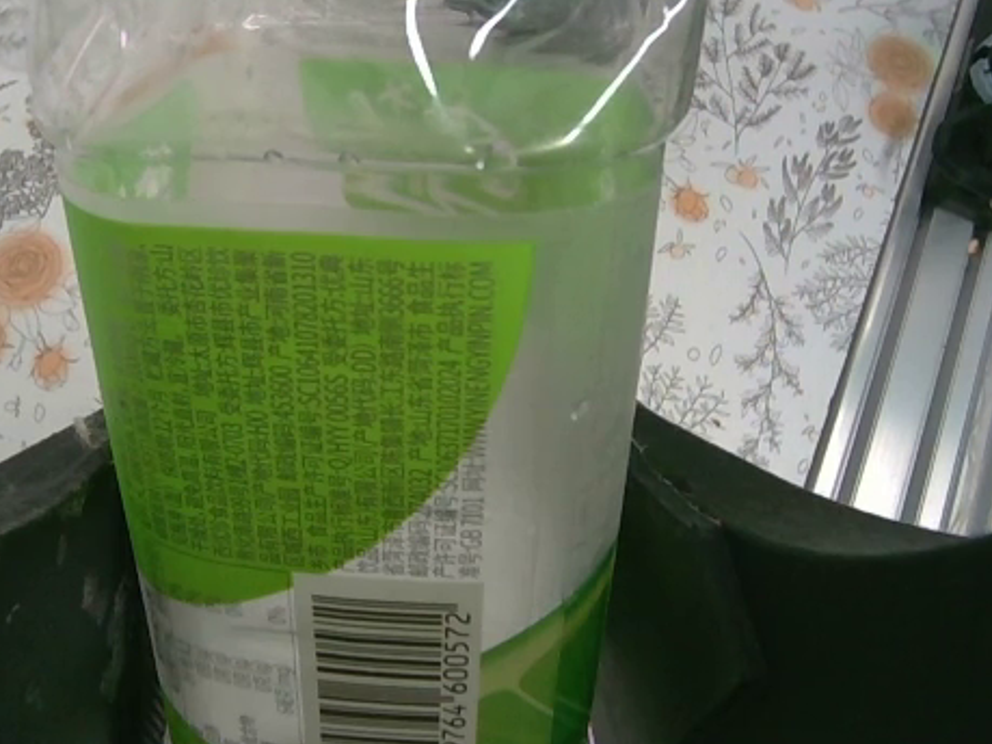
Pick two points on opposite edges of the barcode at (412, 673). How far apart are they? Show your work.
Physical size: about 1.6 cm
Endpoints: (303, 673), (476, 673)
Apparent size = 476 - 303 = 173 px
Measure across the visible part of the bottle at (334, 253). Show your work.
Physical size: about 4.8 cm
Endpoints: (74, 253), (651, 253)
Apparent size = 651 - 74 = 577 px
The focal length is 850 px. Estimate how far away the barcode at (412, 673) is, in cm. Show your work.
Depth = focal length * physical size / apparent size = 850 * 1.6 / 173 = 7.9 cm
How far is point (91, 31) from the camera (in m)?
0.066
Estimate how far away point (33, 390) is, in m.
0.393
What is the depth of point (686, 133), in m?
0.470
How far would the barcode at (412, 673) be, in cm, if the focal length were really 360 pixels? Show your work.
Depth = focal length * physical size / apparent size = 360 * 1.6 / 173 = 3.3 cm
